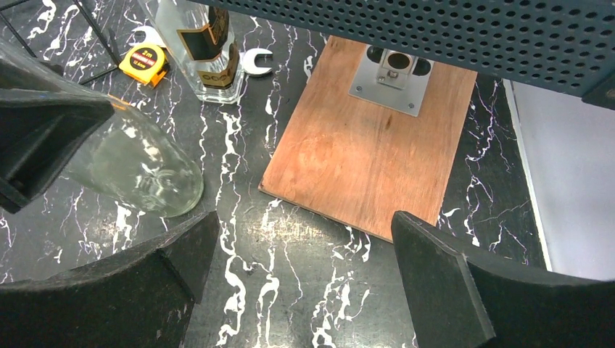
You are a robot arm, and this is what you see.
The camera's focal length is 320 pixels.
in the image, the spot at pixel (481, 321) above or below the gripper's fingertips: below
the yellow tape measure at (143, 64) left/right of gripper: left
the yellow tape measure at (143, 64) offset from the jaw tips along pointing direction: 33 centimetres
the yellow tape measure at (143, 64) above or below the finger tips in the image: above
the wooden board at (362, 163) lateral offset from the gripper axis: right by 7 centimetres
